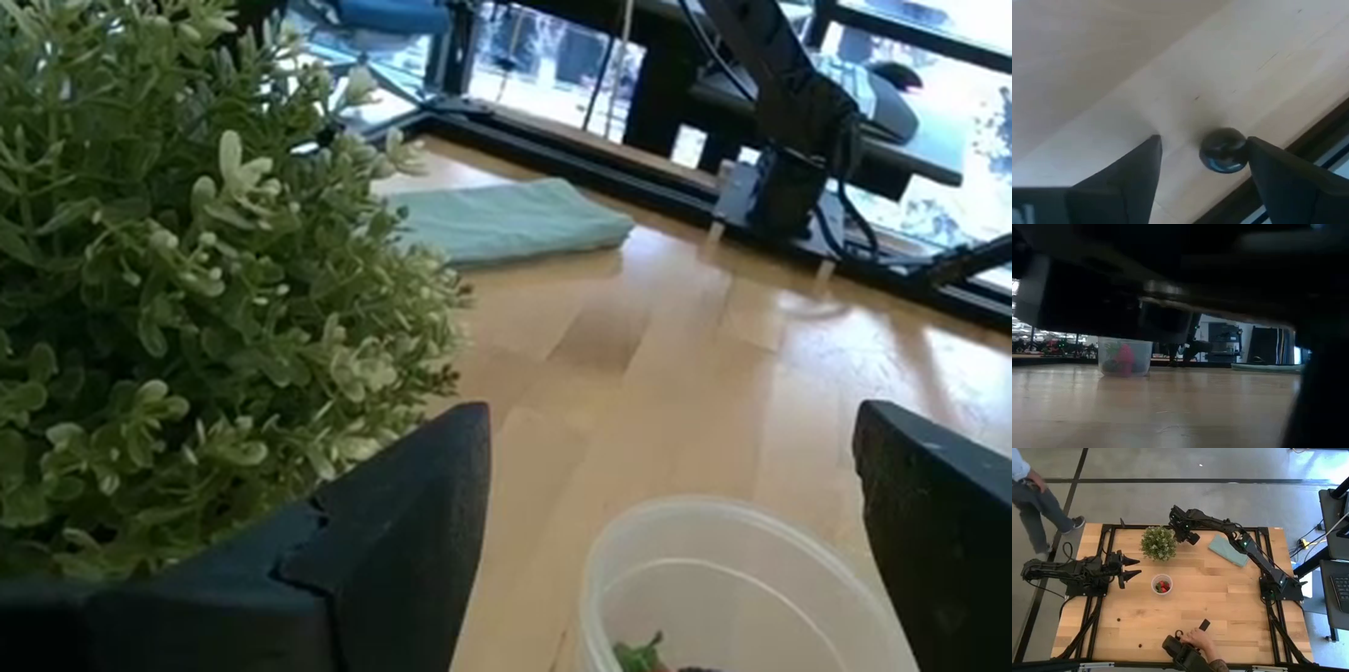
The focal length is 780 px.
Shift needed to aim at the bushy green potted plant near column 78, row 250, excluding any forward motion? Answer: You'd go 4.8 inches to the left and 0.4 inches up.
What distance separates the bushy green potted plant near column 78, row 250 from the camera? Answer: It's about 6.6 inches away.
